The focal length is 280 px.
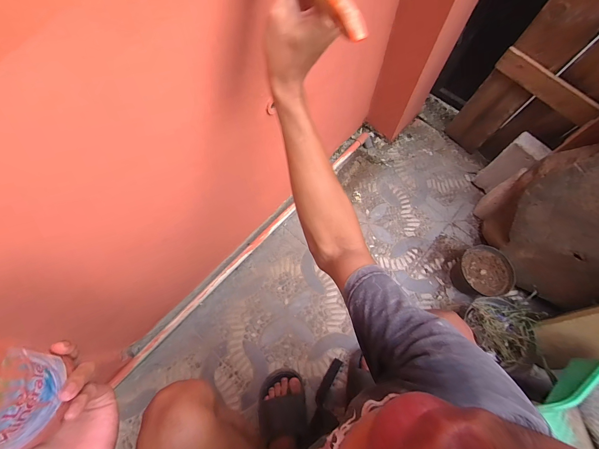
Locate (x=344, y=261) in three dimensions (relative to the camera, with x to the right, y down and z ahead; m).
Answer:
(0.062, 0.052, 0.391)

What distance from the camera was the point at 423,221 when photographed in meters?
0.930

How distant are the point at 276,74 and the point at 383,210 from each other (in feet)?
2.312

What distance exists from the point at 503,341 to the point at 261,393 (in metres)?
0.630

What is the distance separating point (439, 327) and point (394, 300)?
0.055 meters

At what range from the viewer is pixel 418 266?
86.9 cm

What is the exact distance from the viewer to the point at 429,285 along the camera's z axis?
2.785 feet

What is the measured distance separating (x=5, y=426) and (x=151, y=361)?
0.616 meters

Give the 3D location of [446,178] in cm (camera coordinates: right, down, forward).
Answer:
(52.6, -16.5, 99.5)

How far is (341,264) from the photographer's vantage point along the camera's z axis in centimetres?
39.2

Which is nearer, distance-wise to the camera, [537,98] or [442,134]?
[537,98]

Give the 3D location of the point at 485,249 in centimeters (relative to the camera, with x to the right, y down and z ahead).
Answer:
(53.4, 7.3, 79.9)

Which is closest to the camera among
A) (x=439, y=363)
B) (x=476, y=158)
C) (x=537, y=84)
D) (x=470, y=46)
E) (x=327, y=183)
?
(x=439, y=363)

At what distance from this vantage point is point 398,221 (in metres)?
0.925

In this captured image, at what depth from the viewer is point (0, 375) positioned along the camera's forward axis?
0.651 feet

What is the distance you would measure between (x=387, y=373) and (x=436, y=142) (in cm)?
98.9

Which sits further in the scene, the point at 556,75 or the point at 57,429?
the point at 556,75

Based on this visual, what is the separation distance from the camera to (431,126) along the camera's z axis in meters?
1.090

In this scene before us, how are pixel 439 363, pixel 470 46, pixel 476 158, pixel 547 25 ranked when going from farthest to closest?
pixel 476 158 > pixel 470 46 > pixel 547 25 > pixel 439 363

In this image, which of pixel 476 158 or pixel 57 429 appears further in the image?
pixel 476 158

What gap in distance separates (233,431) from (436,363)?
328 millimetres

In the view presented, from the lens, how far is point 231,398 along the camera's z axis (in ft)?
2.360

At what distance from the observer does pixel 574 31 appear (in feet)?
2.073
